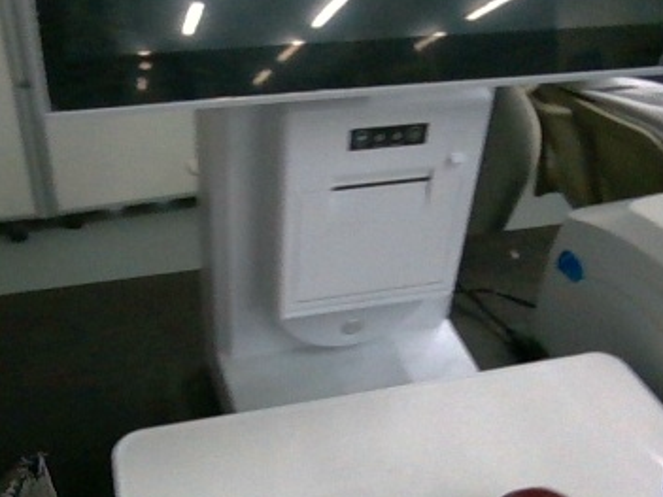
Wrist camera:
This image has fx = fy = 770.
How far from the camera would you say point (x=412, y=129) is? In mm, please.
452 mm

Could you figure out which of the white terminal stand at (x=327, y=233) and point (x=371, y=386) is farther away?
Point (x=371, y=386)

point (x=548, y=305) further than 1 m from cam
No

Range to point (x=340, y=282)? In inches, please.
19.5 in

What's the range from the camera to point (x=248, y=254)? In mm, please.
506 mm

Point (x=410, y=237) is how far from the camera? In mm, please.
492 mm

